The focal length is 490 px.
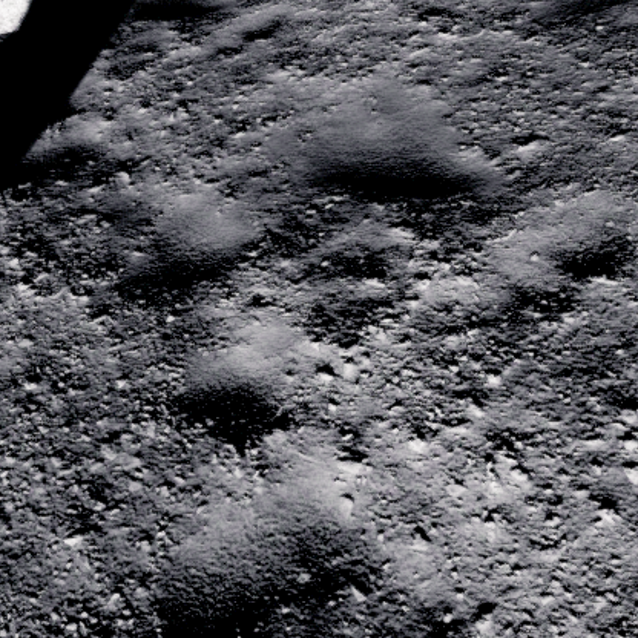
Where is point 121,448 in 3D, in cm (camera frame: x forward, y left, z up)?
(304, 117, -75)

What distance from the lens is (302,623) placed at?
245 centimetres

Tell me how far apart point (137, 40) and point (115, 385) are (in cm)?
436

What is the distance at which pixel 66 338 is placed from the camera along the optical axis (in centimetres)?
352

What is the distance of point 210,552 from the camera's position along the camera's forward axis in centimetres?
267

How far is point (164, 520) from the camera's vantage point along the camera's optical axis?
9.17 feet

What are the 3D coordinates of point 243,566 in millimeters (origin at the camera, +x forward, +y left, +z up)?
(2616, 377, -1231)

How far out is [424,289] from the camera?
3040 millimetres

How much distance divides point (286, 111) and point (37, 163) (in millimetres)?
2431

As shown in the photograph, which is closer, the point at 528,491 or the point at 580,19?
the point at 528,491

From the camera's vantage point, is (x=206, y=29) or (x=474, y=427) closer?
(x=474, y=427)

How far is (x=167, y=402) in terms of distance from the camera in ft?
10.3

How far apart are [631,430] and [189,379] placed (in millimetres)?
2482

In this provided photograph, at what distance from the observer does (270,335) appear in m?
3.20

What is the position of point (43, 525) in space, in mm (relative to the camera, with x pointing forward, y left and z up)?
(2904, 1524, -1127)

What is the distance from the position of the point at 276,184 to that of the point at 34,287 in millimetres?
2005

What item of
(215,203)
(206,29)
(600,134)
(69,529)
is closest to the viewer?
(69,529)

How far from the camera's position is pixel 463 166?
3.42m

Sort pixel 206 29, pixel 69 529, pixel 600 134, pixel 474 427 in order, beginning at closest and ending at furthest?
pixel 474 427, pixel 69 529, pixel 600 134, pixel 206 29

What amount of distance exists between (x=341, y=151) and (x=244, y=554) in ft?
9.40

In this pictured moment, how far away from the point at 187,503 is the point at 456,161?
9.28ft

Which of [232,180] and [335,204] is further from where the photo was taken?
[232,180]

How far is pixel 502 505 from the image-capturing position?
2.45 metres
